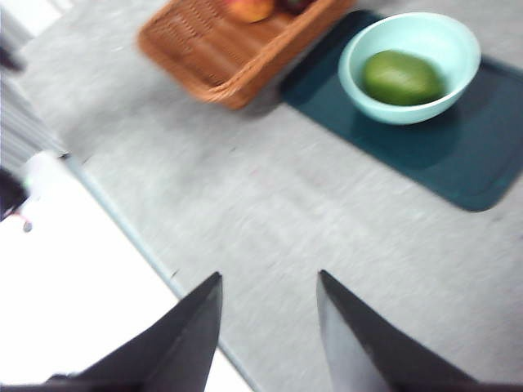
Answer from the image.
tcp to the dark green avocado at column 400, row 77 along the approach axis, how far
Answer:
around 26.5 centimeters
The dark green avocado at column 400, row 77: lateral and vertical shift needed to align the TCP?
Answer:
right 12.6 centimeters; up 4.9 centimeters
